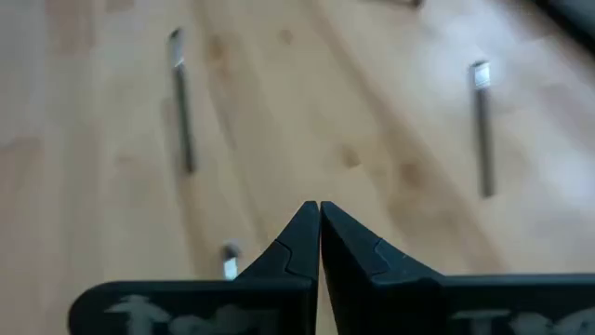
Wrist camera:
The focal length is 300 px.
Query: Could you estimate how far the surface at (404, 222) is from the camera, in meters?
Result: 0.207 meters
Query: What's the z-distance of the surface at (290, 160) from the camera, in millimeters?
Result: 226 millimeters
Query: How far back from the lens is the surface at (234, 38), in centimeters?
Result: 28.6 centimeters
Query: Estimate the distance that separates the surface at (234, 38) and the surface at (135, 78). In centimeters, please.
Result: 9.6 centimeters
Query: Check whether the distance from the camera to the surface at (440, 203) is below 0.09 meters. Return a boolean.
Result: false
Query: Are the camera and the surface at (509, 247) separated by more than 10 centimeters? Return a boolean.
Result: true
